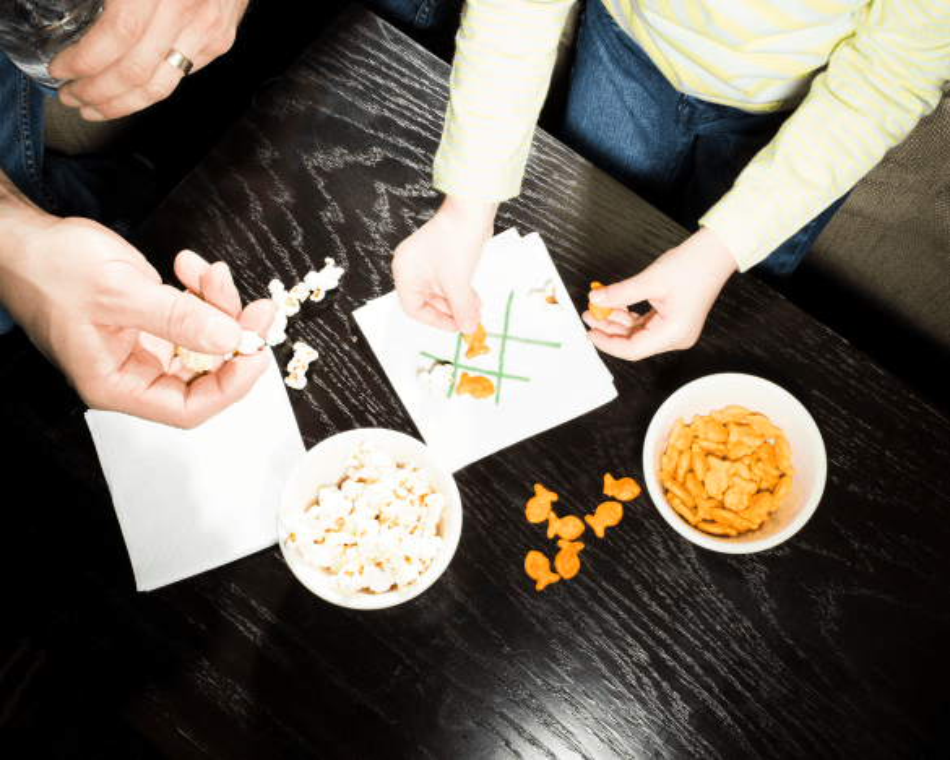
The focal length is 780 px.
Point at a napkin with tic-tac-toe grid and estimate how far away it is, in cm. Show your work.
Position in the image: (513, 359)
Endpoints: (393, 385), (585, 330)
Span in pixels = √((585 - 393)² + (385 - 330)²) = 200 px
True span ≈ 13.2 cm
Depth = focal length × true span / span in pixels = 780 × 13.2 / 200 = 51.5 cm
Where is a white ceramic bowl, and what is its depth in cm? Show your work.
Position in the image: (335, 475)
Endpoints: (310, 450), (434, 582)
Span in pixels = √((434 - 310)² + (582 - 450)²) = 181 px
True span ≈ 10.9 cm
Depth = focal length × true span / span in pixels = 780 × 10.9 / 181 = 47.0 cm
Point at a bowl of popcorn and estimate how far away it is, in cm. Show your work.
Position in the image: (369, 518)
Endpoints: (286, 559), (453, 478)
Span in pixels = √((453 - 286)² + (559 - 478)²) = 186 px
True span ≈ 11.3 cm
Depth = focal length × true span / span in pixels = 780 × 11.3 / 186 = 47.4 cm
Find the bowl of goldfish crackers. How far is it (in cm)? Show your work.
Position in the image: (734, 463)
Endpoints: (655, 416), (814, 510)
Span in pixels = √((814 - 655)² + (510 - 416)²) = 185 px
True span ≈ 11.4 cm
Depth = focal length × true span / span in pixels = 780 × 11.4 / 185 = 48.1 cm
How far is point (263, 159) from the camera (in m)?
0.537
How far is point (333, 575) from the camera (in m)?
0.465
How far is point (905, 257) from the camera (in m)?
0.680
